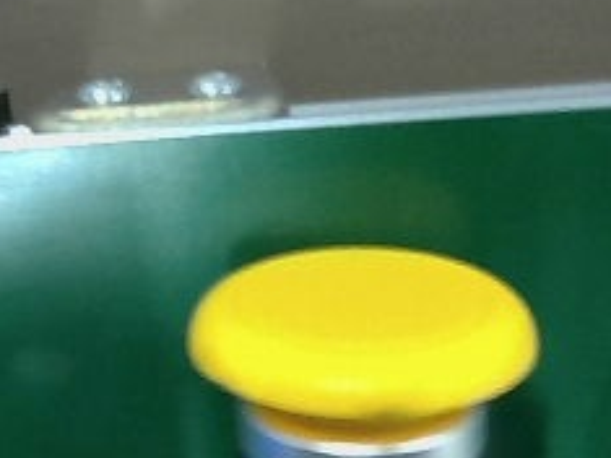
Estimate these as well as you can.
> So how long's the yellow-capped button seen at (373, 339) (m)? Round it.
0.04 m
